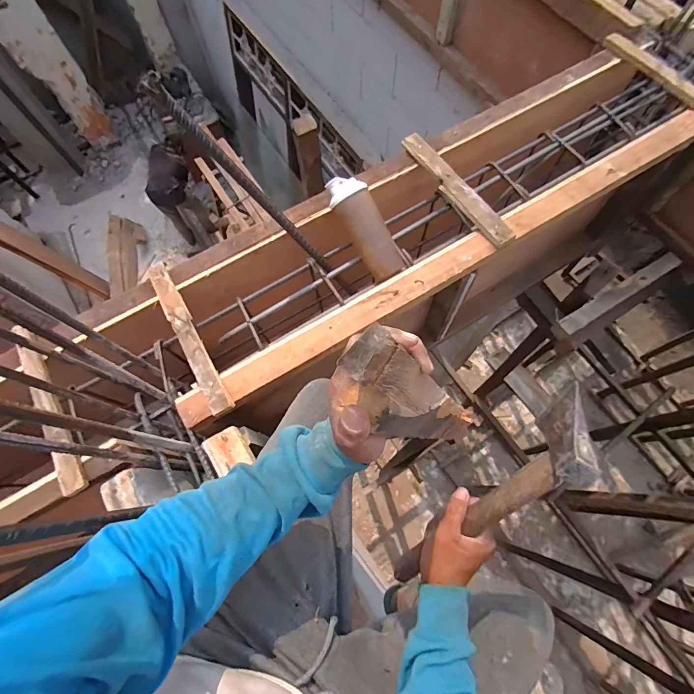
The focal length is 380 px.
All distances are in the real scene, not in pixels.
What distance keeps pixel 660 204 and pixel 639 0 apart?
0.559m

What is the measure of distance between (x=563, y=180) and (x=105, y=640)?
1.037 meters

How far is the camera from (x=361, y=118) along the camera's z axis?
7.467 feet

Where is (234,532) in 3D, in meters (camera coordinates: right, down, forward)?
(-0.099, 0.163, 0.335)

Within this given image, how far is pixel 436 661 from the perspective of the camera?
378 millimetres

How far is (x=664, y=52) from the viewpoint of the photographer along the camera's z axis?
40.73 inches

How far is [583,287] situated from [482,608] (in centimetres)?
85.5

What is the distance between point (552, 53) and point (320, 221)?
100.7cm

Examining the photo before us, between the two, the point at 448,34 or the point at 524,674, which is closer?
the point at 524,674

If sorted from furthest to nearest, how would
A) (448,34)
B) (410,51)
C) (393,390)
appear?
(410,51) → (448,34) → (393,390)

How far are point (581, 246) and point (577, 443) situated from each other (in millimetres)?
1025

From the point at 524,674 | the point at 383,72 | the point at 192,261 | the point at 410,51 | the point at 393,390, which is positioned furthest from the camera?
the point at 383,72

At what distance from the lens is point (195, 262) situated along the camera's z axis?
2.483 feet

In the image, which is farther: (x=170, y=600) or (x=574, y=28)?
(x=574, y=28)

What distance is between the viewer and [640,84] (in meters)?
1.004

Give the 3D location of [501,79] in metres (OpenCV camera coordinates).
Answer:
(0.545, -0.943, 1.340)

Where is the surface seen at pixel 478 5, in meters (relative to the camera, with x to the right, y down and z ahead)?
(0.446, -1.157, 1.289)

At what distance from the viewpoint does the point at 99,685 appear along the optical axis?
0.255 meters

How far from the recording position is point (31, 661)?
22.1 cm

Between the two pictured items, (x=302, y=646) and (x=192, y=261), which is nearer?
(x=302, y=646)

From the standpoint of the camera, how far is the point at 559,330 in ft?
3.393

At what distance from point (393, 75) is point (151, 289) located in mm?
1867

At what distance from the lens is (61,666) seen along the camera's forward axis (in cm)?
23.0
